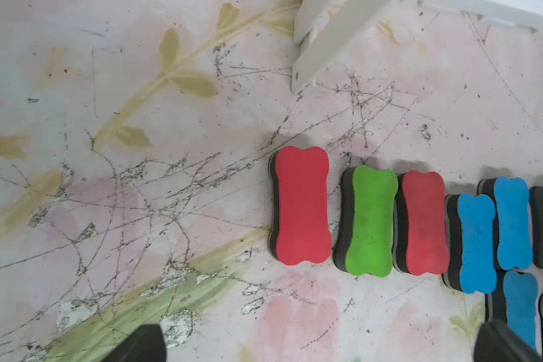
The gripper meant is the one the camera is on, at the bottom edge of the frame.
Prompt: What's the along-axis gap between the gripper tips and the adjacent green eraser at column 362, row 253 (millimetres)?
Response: 117 millimetres

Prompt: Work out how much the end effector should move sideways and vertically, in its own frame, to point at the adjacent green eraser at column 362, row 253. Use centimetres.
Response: 3 centimetres to the right and 8 centimetres down

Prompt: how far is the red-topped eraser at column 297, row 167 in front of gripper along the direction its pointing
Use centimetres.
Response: 13 centimetres

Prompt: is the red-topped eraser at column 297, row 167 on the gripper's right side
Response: no

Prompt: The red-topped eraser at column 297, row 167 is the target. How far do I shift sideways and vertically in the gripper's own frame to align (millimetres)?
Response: 15 millimetres to the left and 25 millimetres down

